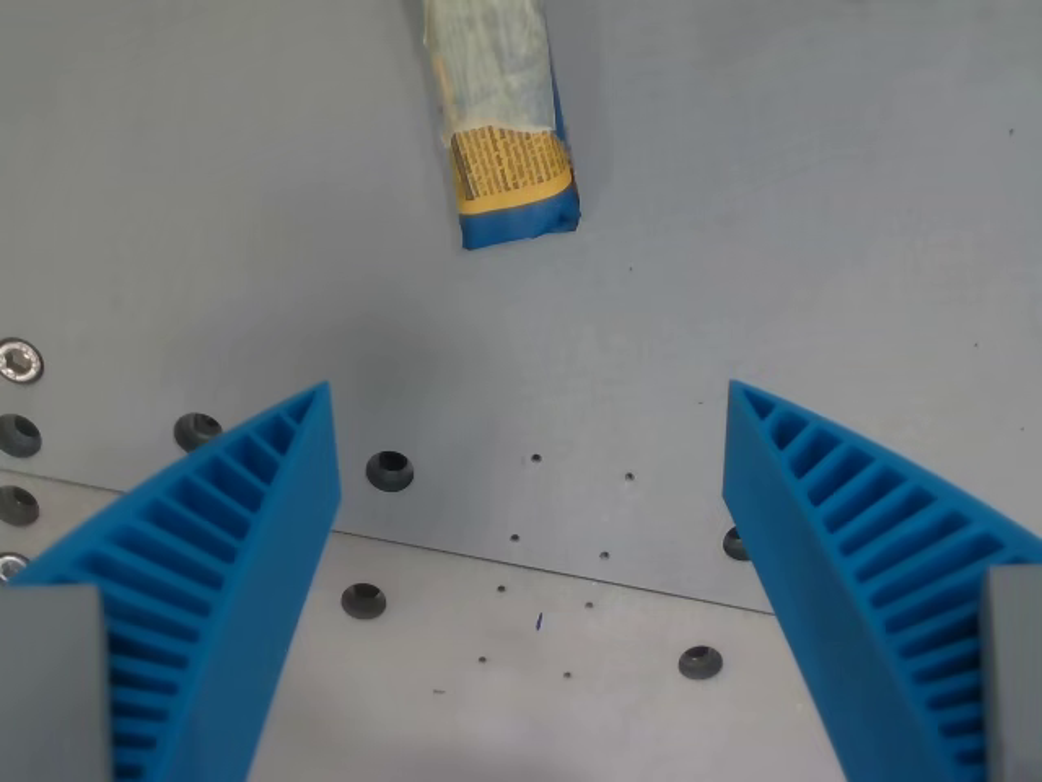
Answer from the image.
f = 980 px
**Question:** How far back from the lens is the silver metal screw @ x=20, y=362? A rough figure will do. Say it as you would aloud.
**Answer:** three hundred forty-five millimetres

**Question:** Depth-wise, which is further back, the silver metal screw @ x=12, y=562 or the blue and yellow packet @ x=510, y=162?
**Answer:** the silver metal screw

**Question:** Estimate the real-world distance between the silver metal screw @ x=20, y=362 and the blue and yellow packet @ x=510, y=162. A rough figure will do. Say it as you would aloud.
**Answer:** one hundred eighty-eight millimetres

